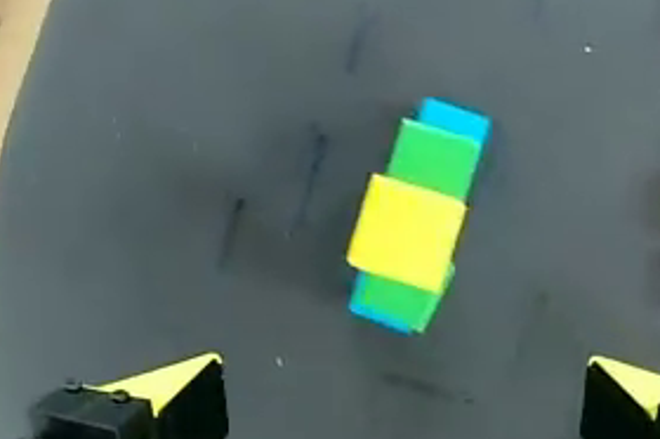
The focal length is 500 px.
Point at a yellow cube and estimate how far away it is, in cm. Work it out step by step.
Pixel: (408, 230)
Edge pixels: (359, 219), (454, 248)
Apparent size = sqrt((454 - 359)**2 + (248 - 219)**2) = 99 px
Real size ~ 3.2 cm
Depth = focal length * real size / apparent size = 500 * 3.2 / 99 = 16.2 cm
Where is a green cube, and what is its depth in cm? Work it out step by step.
Pixel: (430, 159)
Edge pixels: (394, 145), (472, 171)
Apparent size = sqrt((472 - 394)**2 + (171 - 145)**2) = 82 px
Real size ~ 3.1 cm
Depth = focal length * real size / apparent size = 500 * 3.1 / 82 = 18.9 cm
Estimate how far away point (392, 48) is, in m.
0.250
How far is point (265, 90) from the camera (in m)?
0.251
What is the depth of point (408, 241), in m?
0.159
